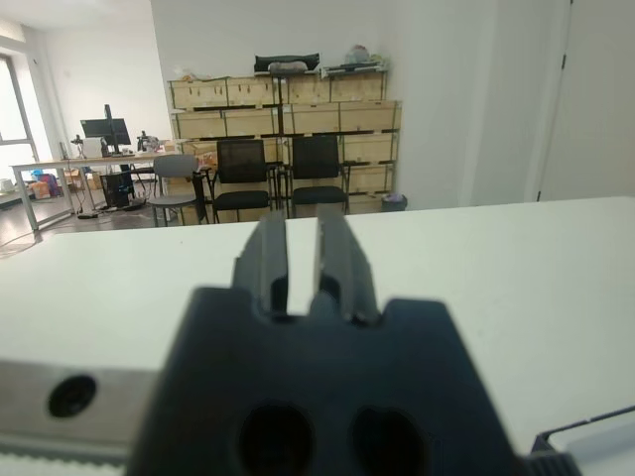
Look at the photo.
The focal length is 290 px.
Along the viewing direction, how far away is the point at <429, 173> (meters)?

2.47 m.

Tell me the distance from the viewpoint to the point at <515, 57>. Measure in meters.

1.83 m.

please estimate depth for the point at <190, 113>
Measure in meters.

2.78 m.

Which one is more in the foreground, the point at <329, 254> or the point at <283, 61>?

The point at <329, 254>.

Would you say the point at <545, 332> or the point at <44, 146> is farther from the camera?

The point at <44, 146>.

I'd like to know the distance between the point at <515, 57> and the point at <545, 332>. Measure in meters.

2.29 m.

Distance from the point at <190, 113> to the point at <329, 254> (meters)?

3.13 m.

